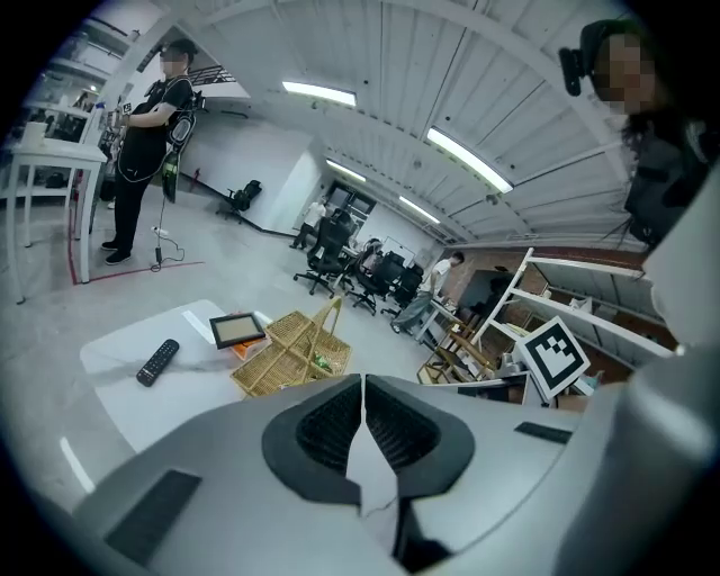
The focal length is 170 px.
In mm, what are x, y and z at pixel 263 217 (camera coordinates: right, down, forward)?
(-2412, -1797, 3625)

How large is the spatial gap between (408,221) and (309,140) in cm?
340.8

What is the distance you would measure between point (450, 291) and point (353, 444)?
4130 millimetres

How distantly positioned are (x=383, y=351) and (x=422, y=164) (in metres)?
3.326

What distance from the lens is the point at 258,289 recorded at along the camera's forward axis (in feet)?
5.409

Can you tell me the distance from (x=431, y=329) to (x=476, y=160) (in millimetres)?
3205

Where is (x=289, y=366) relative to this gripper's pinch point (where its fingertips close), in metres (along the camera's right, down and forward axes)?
(-0.250, 0.197, 0.402)

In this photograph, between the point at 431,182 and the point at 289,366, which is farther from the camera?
the point at 431,182

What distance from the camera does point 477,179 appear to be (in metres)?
2.149

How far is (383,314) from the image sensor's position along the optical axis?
10.571 feet

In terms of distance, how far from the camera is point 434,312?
2.823 meters

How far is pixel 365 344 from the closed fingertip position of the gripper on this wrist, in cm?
187.6

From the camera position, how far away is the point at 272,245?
129.42 inches

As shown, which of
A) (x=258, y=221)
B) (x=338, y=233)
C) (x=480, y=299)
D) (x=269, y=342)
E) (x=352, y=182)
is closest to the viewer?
(x=269, y=342)

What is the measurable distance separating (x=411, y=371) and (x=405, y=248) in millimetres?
3769

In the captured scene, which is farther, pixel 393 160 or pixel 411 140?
pixel 393 160

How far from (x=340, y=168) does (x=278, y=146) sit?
1.671 m

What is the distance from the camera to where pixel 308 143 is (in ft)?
10.633

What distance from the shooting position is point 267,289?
1753 mm

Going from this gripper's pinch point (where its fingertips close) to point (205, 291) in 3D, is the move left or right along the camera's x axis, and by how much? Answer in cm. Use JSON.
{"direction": "left", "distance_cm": 133.2}

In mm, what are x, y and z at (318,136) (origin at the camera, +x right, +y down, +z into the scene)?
(-1097, -3895, 3335)

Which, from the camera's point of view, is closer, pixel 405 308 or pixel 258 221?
pixel 405 308

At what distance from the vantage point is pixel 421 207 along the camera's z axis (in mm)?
3892

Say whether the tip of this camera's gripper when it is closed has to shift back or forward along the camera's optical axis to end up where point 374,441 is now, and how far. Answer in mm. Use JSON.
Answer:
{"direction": "forward", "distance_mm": 322}

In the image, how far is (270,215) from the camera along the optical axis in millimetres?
3689

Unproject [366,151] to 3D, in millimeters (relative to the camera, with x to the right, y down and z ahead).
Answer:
(83, -3159, 3197)

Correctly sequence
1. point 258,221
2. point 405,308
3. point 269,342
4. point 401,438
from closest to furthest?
1. point 401,438
2. point 269,342
3. point 405,308
4. point 258,221
